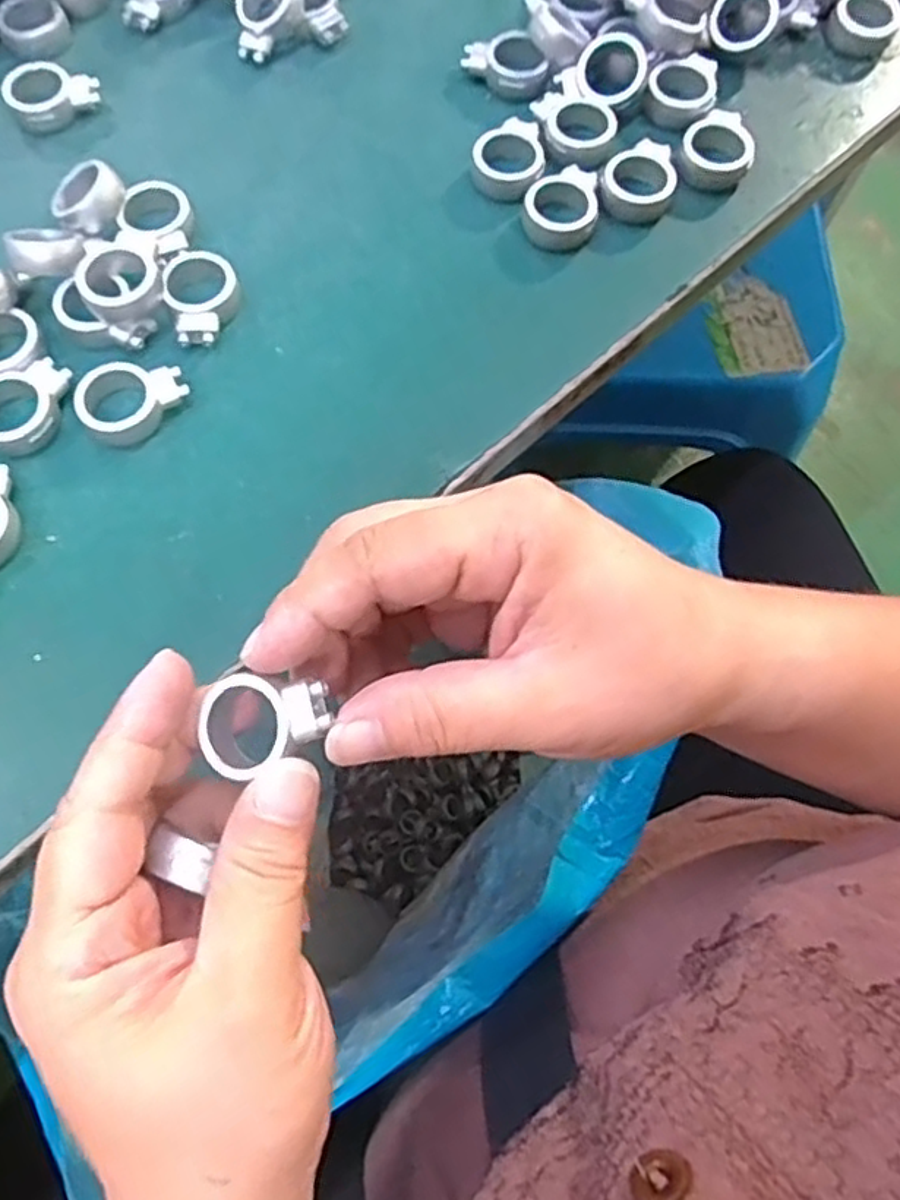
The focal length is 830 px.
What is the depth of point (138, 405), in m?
0.259
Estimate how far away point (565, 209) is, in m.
0.290
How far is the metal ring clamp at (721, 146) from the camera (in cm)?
30.5
